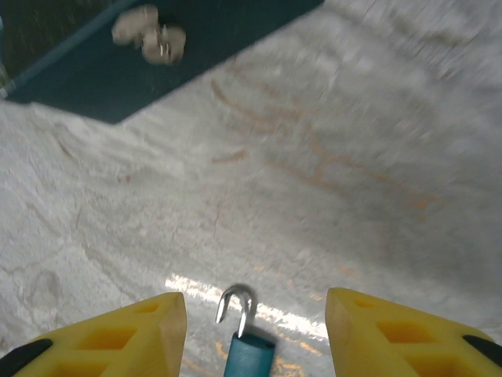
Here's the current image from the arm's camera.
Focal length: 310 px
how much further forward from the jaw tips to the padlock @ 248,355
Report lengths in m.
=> About 0.040 m.
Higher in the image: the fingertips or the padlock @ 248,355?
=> The fingertips.
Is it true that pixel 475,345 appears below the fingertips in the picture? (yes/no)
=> Yes.
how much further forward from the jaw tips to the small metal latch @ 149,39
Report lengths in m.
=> About 0.090 m.
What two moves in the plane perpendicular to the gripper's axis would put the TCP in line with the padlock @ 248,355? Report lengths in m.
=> Left: 0.003 m; down: 0.079 m.
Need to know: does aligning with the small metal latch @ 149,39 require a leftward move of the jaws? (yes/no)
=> yes
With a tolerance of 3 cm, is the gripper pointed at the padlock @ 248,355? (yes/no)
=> no
